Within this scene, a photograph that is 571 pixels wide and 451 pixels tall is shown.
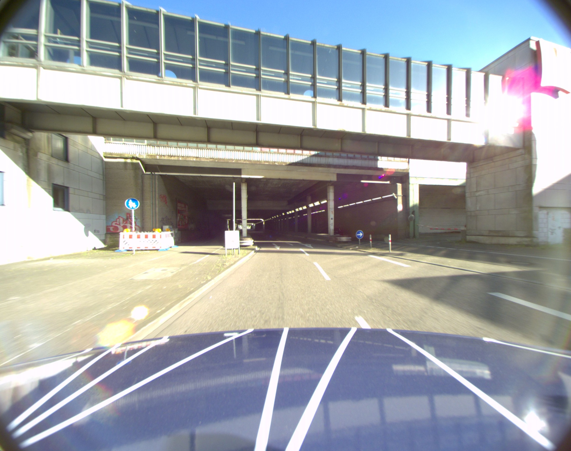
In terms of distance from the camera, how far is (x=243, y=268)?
8.28 metres

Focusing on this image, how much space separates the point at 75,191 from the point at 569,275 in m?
21.1

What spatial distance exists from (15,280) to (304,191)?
23529mm

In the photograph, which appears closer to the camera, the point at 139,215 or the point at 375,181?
the point at 139,215

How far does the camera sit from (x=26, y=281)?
5.85 metres

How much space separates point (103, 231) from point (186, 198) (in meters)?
8.86

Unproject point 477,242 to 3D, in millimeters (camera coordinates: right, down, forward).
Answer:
(12671, 993, 13301)

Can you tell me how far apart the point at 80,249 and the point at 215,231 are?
2980cm

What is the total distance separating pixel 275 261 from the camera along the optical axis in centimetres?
972

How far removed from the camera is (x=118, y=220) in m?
13.5

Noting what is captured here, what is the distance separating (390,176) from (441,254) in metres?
10.1

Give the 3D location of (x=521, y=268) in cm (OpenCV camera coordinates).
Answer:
(834, 143, 712)

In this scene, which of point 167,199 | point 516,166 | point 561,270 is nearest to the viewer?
point 561,270

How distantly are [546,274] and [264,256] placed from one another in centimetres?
1063

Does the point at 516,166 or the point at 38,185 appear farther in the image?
the point at 516,166

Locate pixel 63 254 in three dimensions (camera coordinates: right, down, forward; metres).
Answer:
(-11.41, 1.35, 10.26)

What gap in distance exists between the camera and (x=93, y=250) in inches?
487

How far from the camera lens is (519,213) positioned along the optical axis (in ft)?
37.0

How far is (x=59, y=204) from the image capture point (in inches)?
457

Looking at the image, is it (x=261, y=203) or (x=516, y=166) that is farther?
(x=261, y=203)

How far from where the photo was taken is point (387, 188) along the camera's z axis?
1963 centimetres

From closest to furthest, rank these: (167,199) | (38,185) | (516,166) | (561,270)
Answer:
(561,270), (38,185), (516,166), (167,199)

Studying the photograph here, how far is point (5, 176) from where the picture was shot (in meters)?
7.79
